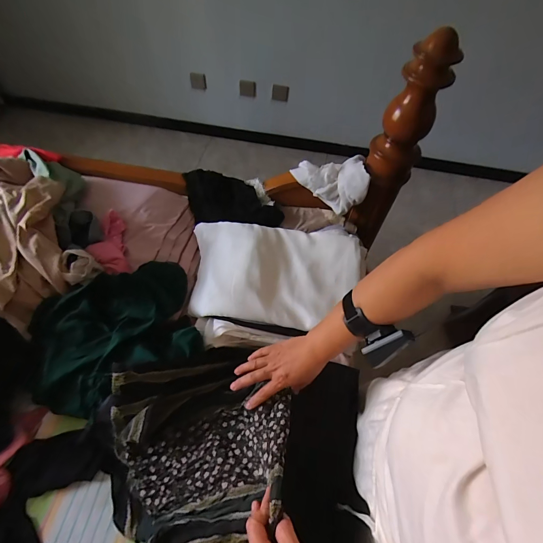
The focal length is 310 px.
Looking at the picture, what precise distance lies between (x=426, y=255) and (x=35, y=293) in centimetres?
70.7

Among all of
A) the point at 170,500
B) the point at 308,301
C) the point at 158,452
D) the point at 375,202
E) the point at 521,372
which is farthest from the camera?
the point at 375,202

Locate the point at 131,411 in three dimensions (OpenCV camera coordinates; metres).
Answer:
(-0.247, 0.248, 0.545)

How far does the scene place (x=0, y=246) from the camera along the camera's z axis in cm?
62.0

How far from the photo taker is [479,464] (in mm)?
234

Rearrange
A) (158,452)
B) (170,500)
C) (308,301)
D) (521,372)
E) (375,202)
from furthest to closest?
1. (375,202)
2. (308,301)
3. (158,452)
4. (170,500)
5. (521,372)

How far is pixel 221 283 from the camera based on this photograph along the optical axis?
673 millimetres

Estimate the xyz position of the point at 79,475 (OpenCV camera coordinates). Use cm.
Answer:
(-35.8, 38.0, 57.5)

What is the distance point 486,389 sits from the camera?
23.1 centimetres

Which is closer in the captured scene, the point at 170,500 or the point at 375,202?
the point at 170,500

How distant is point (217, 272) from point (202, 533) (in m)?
0.46

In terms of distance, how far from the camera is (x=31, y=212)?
63.4 centimetres

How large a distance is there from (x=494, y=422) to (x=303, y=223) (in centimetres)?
70.1

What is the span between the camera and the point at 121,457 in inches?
21.44

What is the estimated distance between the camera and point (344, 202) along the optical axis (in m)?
0.83

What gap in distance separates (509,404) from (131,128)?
8.030 ft

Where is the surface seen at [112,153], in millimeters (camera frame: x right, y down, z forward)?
(-970, -720, 1878)

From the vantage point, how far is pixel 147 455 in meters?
0.55

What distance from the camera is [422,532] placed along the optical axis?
9.99 inches

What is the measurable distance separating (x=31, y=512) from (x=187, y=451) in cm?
29.8

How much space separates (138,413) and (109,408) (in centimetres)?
4.9

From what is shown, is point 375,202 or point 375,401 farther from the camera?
point 375,202

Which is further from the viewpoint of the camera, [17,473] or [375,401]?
[17,473]
